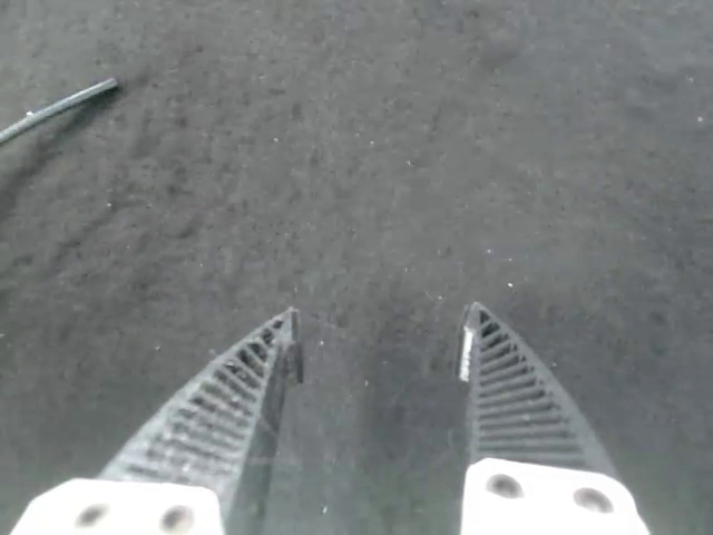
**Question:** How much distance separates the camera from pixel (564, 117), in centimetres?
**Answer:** 16.7 centimetres

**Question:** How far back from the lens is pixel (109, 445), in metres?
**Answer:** 0.151 metres

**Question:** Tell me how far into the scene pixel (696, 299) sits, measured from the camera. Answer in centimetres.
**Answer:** 15.0 centimetres

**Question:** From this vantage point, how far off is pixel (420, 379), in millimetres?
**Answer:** 149 millimetres

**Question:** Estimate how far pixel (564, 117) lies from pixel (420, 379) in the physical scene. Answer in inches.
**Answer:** 3.8 inches

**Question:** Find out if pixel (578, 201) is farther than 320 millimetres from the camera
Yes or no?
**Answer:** no

